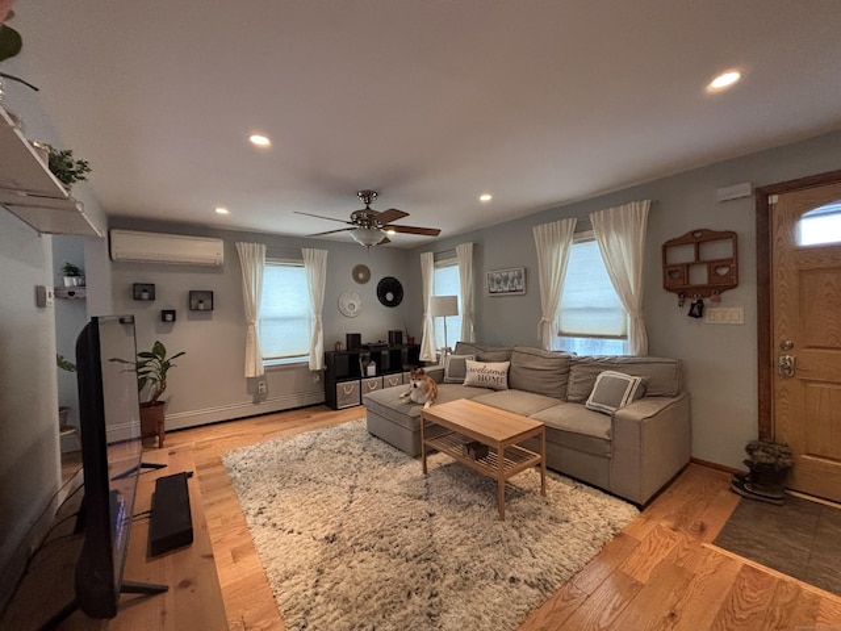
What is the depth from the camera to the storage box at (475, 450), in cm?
243.6
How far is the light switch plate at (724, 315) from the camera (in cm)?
264.5
